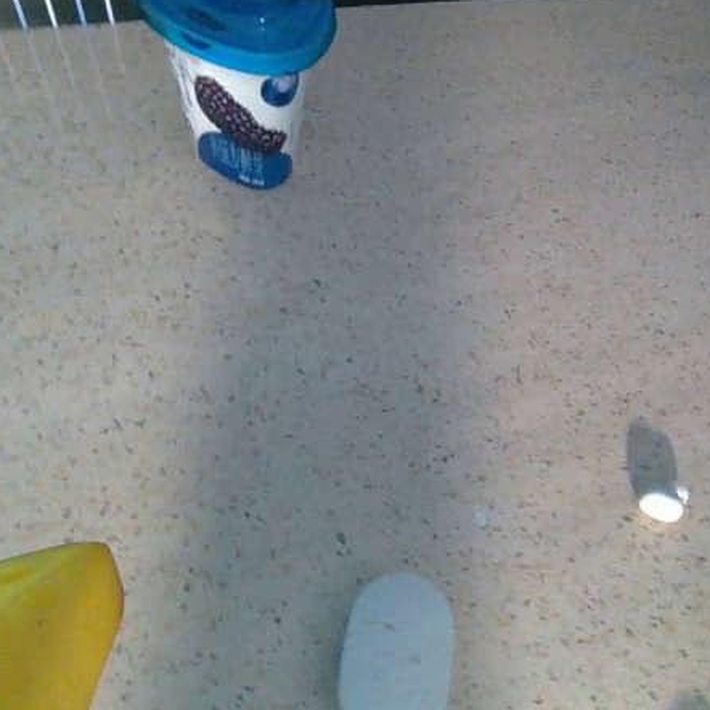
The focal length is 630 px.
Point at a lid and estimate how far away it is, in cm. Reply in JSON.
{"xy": [262, 21], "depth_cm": 30.2}
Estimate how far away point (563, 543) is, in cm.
28.7
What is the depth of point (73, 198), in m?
0.348
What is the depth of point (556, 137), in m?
0.460
